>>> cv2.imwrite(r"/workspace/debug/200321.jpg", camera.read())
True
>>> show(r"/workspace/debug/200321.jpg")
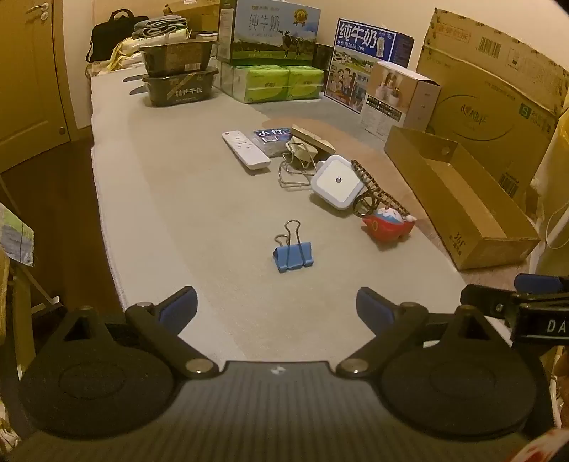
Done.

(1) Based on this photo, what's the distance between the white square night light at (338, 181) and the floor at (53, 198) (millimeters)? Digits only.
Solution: 1382
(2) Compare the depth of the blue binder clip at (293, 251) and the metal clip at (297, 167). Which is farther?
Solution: metal clip
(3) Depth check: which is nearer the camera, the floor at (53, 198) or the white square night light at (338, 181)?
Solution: white square night light
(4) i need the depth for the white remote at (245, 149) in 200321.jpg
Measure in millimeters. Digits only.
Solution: 434
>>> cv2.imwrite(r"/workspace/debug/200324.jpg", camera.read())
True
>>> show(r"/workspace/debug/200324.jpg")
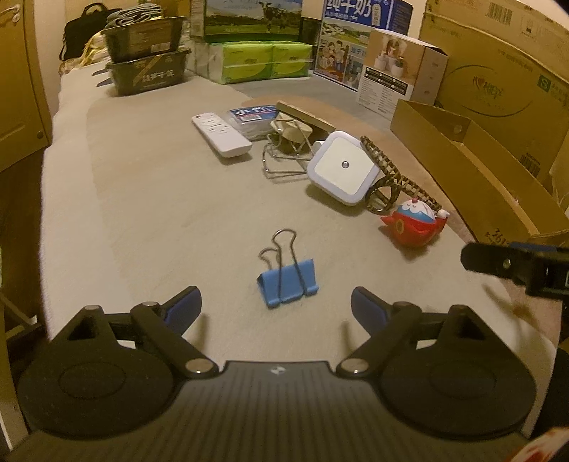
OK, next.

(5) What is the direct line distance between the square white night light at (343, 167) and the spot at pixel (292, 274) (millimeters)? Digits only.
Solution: 128
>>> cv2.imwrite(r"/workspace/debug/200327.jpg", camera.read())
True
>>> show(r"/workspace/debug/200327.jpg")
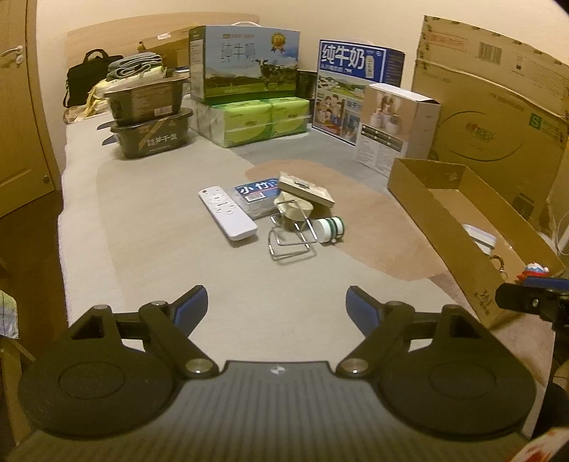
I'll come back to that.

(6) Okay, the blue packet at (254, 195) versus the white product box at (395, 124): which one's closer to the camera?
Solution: blue packet
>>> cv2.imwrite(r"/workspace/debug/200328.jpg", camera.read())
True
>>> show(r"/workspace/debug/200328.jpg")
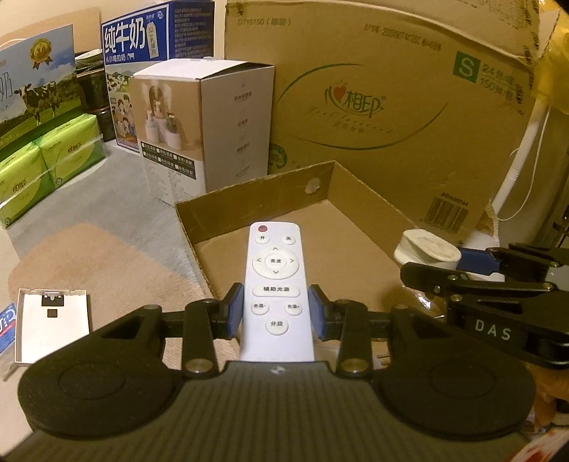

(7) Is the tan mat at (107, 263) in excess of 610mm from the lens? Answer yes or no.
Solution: No.
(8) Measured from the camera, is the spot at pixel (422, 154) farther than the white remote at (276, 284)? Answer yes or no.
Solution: Yes.
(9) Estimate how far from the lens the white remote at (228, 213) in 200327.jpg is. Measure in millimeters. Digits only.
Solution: 364
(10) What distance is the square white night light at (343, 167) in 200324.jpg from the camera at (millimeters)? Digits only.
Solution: 255
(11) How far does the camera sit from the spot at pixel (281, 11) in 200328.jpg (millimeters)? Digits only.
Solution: 246
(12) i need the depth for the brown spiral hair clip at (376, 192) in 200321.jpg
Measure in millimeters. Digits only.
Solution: 348
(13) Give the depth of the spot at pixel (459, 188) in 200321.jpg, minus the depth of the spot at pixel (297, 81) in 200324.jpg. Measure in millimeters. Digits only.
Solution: -105
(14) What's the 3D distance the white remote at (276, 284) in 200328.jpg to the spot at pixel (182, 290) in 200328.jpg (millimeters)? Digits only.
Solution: 143
